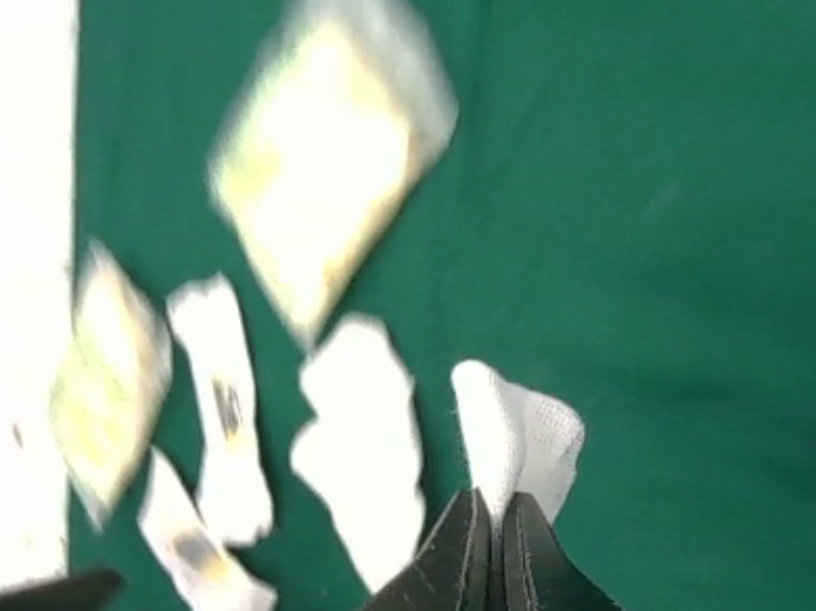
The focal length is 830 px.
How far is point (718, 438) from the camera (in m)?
0.223
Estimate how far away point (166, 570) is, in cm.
42.1
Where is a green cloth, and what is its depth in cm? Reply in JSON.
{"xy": [794, 189], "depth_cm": 20.4}
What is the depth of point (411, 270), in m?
0.291
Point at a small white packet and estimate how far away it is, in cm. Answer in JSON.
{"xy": [235, 505], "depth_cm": 36.7}
